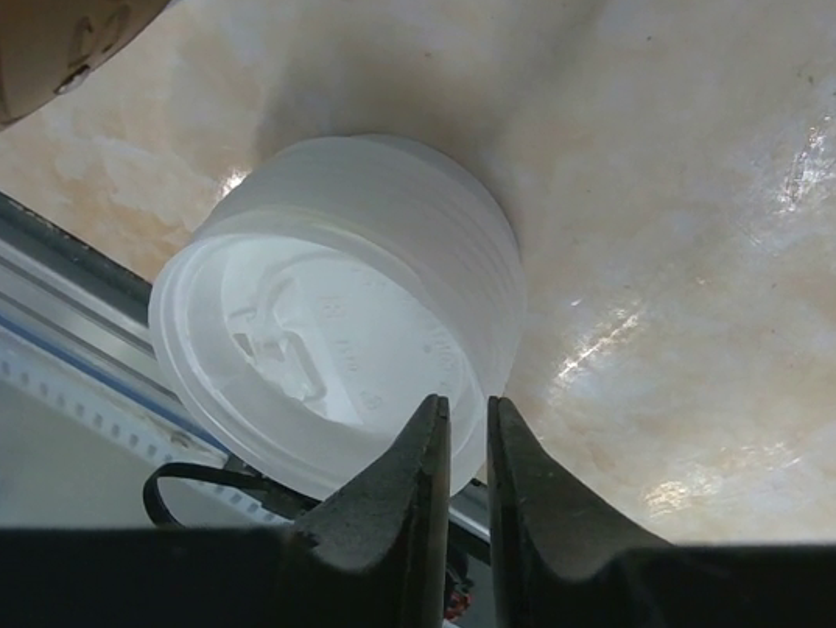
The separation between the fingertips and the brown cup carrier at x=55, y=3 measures 105 millimetres.
